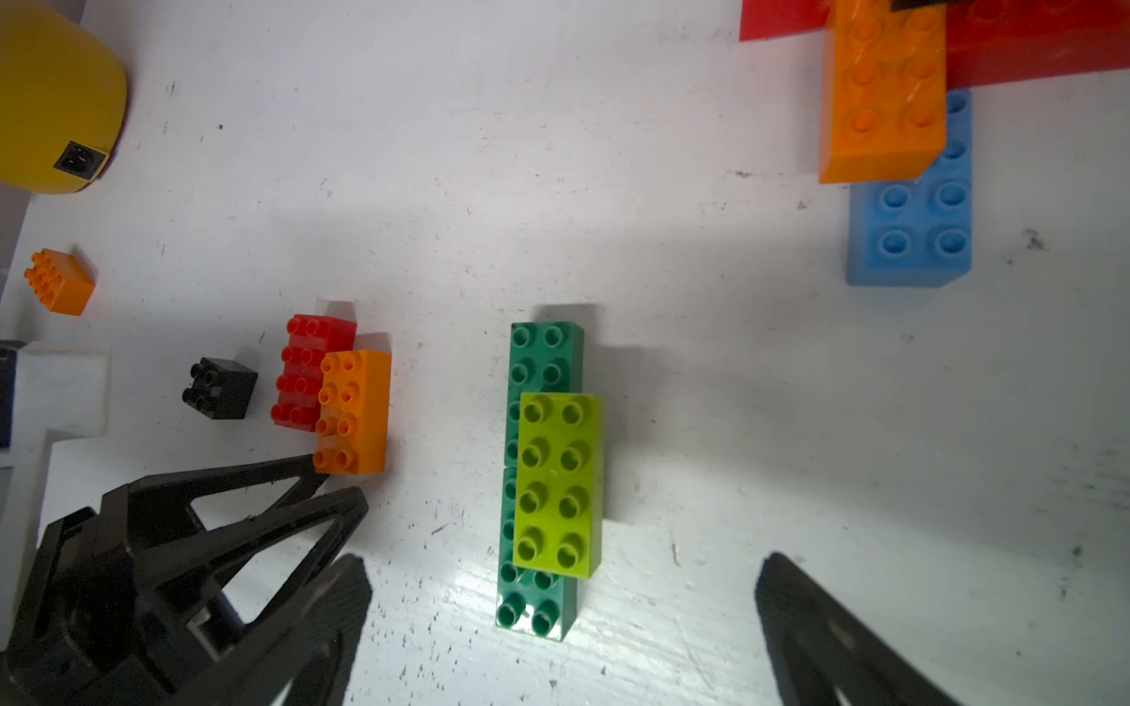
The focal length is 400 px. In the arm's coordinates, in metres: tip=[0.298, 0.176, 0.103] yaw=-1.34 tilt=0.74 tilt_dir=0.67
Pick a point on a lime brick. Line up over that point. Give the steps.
Lime brick: pixel (558, 483)
Going straight down, the gripper lands at: (637, 509)
Error right in the image ≈ -0.023 m
Error up in the image ≈ 0.014 m
Image right, in the arm's axes = (cos(yaw), sin(yaw)) = (cos(-1.34), sin(-1.34)) = (0.229, -0.973)
Image up, in the arm's axes = (-sin(yaw), cos(yaw)) = (0.973, 0.229)
Move = error right × image right + error up × image up = -0.023 × (0.229, -0.973) + 0.014 × (0.973, 0.229) = (0.008, 0.026) m
New position = tip + move = (0.298, 0.176) + (0.008, 0.026) = (0.306, 0.202) m
Length of the move = √(0.008² + 0.026²) = 0.027 m
Lined up to begin with (within 0.02 m)? 0.027 ≥ 0.02, so no
